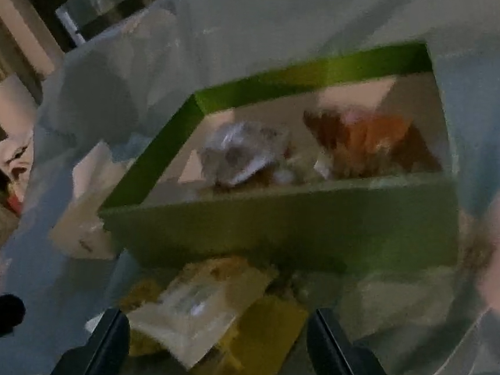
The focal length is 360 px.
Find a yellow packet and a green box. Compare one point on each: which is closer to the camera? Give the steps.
Yellow packet: pixel (240, 369), depth ~ 19.5 cm
Green box: pixel (392, 222), depth ~ 17.5 cm
Compare the depths: 17.5 < 19.5
Closer: green box
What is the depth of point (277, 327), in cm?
20.2
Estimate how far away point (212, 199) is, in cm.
21.9
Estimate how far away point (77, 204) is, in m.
0.363
